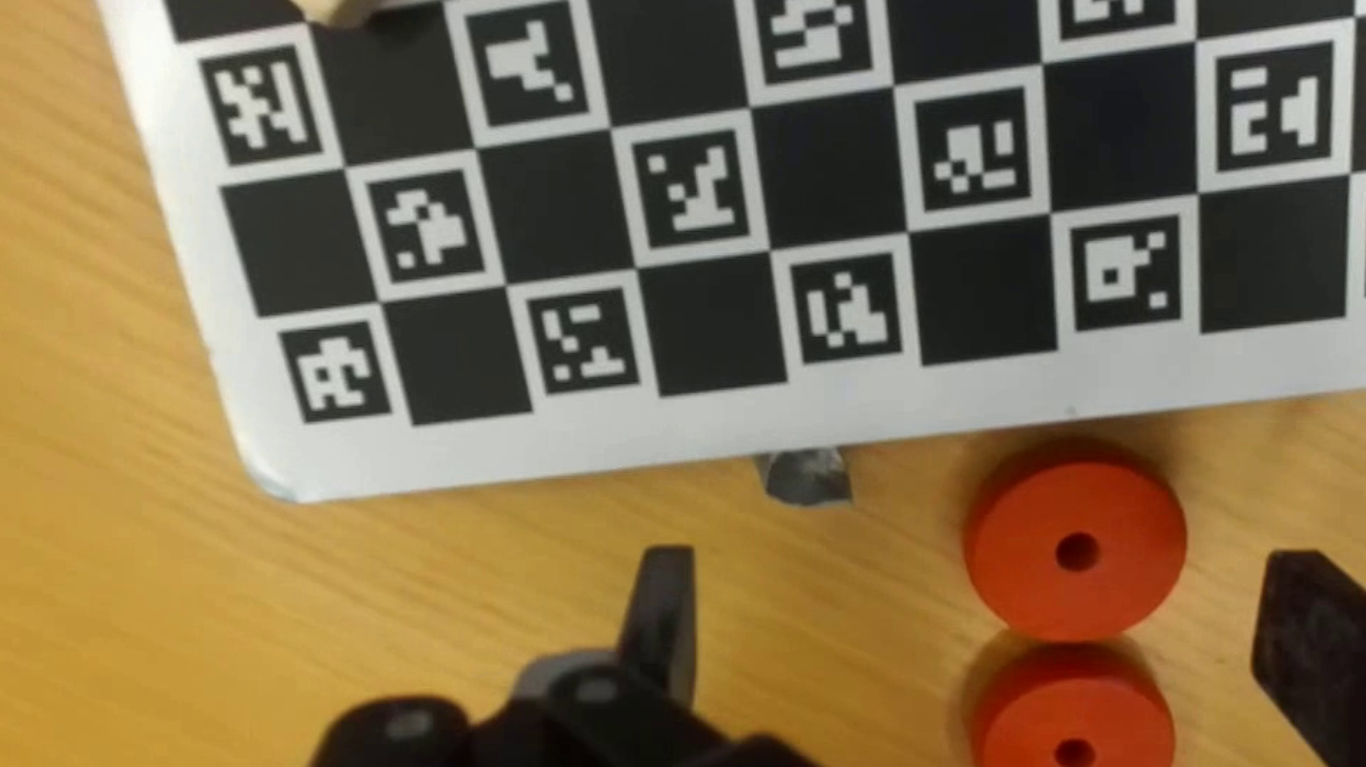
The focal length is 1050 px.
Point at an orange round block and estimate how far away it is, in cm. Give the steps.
Position in the image: (1074, 718)
Opposite edges: (970, 732), (1174, 732)
Size in the image = 1174 - 970 = 204 px
True size: about 3.7 cm
Distance from the camera = focal length * true size / size in the image = 1050 * 3.7 / 204 = 19.0 cm
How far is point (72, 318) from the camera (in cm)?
18.5
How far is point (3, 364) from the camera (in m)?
0.189
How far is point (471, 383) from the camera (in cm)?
16.3
